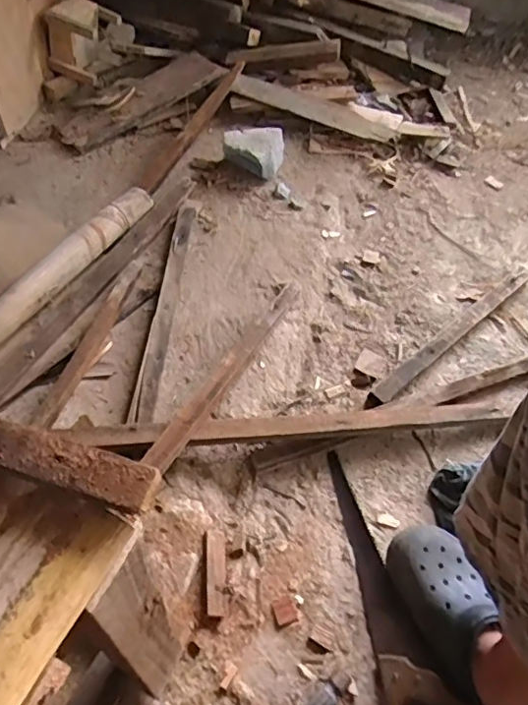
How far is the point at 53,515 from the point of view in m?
0.367

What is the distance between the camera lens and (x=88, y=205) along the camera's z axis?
1181 mm

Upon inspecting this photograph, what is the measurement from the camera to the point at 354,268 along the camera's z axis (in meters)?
1.115

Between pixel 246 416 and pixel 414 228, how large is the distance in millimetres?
597

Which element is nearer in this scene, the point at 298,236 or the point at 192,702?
the point at 192,702

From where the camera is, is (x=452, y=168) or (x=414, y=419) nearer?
(x=414, y=419)

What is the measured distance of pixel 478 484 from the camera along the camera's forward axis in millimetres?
590

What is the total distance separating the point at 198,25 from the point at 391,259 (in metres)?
0.939

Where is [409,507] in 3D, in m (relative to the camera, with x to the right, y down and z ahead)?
(0.216, 0.231, 0.837)

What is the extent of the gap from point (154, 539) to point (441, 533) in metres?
0.388

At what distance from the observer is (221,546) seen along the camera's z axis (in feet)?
2.539

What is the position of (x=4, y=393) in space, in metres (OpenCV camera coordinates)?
(-0.401, 0.064, 0.861)

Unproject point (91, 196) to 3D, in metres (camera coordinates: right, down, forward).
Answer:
(-0.372, -0.338, 1.203)

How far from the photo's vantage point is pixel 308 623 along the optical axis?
0.728m

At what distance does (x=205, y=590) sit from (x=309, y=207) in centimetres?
78.5

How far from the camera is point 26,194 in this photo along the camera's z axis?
1.188 metres

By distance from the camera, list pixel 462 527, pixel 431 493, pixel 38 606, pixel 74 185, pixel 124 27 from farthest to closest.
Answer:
pixel 124 27 → pixel 74 185 → pixel 431 493 → pixel 462 527 → pixel 38 606

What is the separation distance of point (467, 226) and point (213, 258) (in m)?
0.555

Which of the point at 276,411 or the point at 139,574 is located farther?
the point at 276,411

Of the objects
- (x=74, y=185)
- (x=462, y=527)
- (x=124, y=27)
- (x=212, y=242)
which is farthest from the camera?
(x=124, y=27)

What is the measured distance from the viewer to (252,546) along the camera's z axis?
2.576ft

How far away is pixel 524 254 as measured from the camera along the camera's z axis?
1.173m

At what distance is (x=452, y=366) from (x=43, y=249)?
0.805 meters
